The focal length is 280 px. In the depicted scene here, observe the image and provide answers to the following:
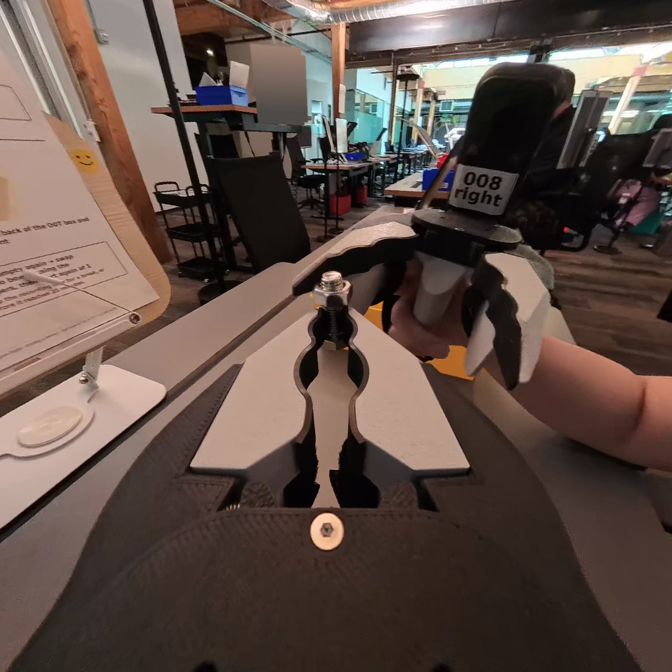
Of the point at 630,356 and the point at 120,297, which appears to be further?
the point at 630,356

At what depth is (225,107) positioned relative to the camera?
187.8cm

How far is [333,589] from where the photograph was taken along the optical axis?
0.143 ft

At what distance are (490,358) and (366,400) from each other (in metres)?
0.268

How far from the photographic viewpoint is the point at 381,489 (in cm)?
7.4

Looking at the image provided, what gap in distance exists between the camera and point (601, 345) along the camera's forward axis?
67.54 inches

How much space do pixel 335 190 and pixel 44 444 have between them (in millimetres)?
4729

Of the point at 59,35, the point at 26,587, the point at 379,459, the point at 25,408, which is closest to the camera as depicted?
the point at 379,459

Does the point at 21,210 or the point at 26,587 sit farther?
the point at 21,210

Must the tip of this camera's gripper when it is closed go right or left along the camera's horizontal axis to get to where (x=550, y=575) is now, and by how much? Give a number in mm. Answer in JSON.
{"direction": "right", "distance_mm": 37}

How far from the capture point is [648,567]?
0.823 ft

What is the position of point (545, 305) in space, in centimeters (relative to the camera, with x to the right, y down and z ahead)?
(9.1, -1.3, 12.2)

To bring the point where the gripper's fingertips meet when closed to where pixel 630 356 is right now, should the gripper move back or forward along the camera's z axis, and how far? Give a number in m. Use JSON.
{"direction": "forward", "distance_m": 1.467}

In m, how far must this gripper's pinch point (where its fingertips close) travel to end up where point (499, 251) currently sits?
0.110

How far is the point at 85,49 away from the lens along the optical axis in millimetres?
1950

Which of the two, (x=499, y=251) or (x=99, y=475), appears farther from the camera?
(x=99, y=475)

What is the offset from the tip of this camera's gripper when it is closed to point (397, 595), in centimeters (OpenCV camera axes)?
(1.0, 5.4, -11.0)

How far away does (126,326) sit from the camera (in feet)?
1.044

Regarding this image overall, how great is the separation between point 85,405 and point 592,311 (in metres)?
2.781

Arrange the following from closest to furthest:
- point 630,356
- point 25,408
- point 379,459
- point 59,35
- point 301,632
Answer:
point 301,632 < point 379,459 < point 25,408 < point 630,356 < point 59,35

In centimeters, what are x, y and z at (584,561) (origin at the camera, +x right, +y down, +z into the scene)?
(22.3, 20.3, 25.4)

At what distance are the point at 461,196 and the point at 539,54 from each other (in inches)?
271.71

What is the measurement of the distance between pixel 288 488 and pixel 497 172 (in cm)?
33.6

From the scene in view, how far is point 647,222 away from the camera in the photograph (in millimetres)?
3564

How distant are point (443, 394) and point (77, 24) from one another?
129.13 inches

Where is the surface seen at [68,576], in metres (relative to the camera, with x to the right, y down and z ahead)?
(-0.229, 0.206, 0.242)

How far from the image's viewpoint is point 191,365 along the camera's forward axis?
47.5cm
